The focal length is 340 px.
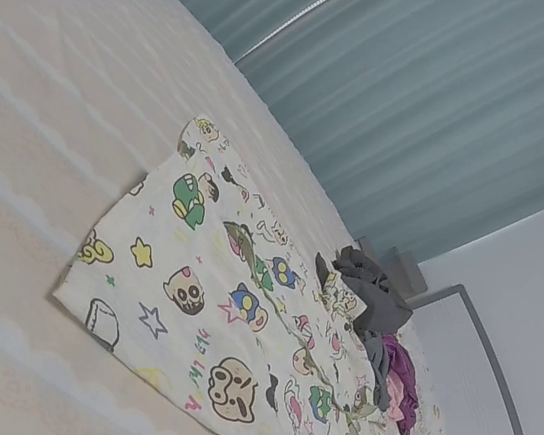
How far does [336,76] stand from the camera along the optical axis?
1.61 metres

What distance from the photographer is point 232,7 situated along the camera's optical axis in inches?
54.87

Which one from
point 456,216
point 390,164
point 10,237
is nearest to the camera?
point 10,237

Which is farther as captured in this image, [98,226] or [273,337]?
[273,337]

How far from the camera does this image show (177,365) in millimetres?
202

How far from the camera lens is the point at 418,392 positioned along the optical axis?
126.5cm

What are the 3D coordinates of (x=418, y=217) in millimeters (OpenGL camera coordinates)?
(884, 29, -2128)

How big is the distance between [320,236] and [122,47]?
2.126ft

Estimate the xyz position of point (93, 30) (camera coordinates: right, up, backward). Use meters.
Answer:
(-0.208, 0.256, -0.394)

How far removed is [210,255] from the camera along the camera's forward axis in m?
0.31

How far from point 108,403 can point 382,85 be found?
5.833 ft

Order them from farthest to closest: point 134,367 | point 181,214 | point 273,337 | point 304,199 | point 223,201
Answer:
point 304,199
point 223,201
point 273,337
point 181,214
point 134,367

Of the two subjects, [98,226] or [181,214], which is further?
[181,214]

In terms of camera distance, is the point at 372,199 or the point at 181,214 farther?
the point at 372,199

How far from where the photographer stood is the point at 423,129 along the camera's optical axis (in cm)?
179.1

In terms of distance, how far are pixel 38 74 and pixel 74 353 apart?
0.24m

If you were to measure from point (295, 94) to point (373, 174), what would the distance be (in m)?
0.60

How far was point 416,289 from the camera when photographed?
209.5cm

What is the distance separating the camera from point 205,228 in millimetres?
314

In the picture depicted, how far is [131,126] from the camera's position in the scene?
33.3 centimetres

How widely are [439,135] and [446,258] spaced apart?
2.698 feet

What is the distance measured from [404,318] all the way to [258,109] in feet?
2.41

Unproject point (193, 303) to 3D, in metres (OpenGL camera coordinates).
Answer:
(-0.060, -0.067, -0.260)
